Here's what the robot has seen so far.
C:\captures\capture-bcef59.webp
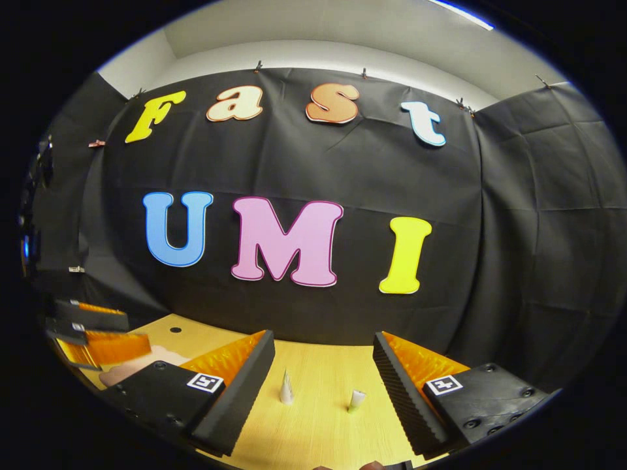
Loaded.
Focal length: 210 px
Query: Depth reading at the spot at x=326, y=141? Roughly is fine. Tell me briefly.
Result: 679 millimeters.
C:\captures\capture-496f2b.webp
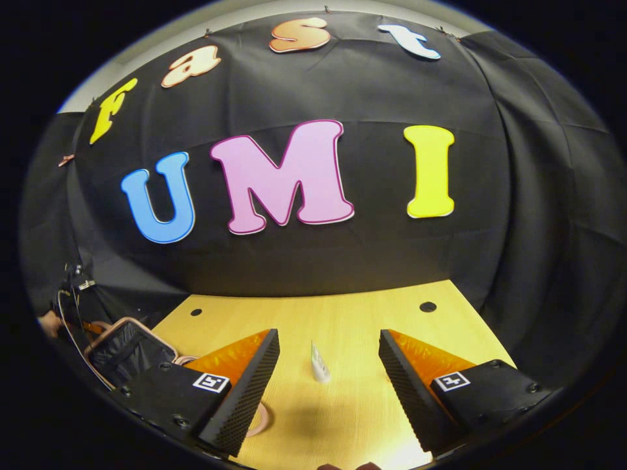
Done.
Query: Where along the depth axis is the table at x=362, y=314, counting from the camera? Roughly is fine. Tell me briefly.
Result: Looks like 593 millimeters.
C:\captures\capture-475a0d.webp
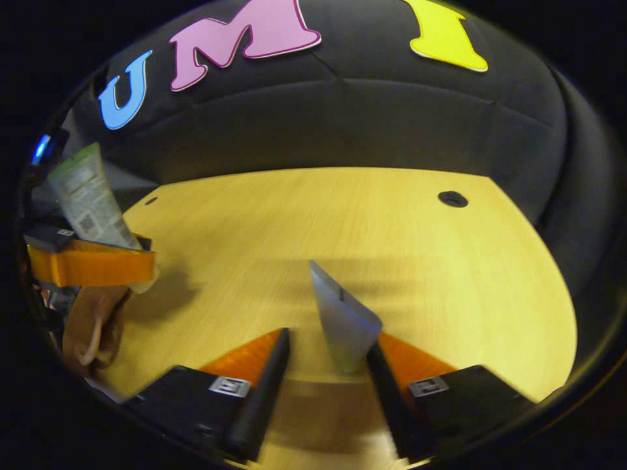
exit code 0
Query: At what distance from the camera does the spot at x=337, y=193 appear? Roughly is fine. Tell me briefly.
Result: Estimated at 363 millimeters.
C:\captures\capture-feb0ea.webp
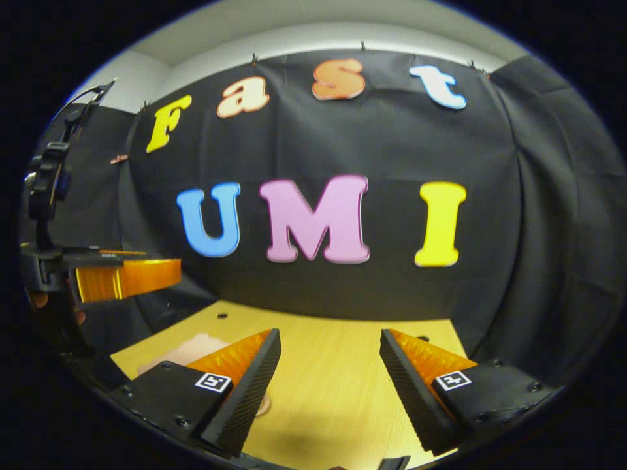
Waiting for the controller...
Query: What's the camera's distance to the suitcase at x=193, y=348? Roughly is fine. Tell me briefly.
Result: Around 566 millimeters.
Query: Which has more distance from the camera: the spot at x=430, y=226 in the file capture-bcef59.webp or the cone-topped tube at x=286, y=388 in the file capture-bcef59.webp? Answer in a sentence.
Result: I think the spot at x=430, y=226 in the file capture-bcef59.webp.
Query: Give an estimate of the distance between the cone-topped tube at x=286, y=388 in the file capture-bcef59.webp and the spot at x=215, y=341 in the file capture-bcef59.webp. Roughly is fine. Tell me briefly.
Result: approx 439 millimeters
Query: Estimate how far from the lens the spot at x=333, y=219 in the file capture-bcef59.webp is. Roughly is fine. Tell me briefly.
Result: Roughly 669 millimeters.
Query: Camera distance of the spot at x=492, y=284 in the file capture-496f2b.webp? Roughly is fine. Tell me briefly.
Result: Depth: 648 millimeters.
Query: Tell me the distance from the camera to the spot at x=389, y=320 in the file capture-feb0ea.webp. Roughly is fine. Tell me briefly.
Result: Roughly 720 millimeters.
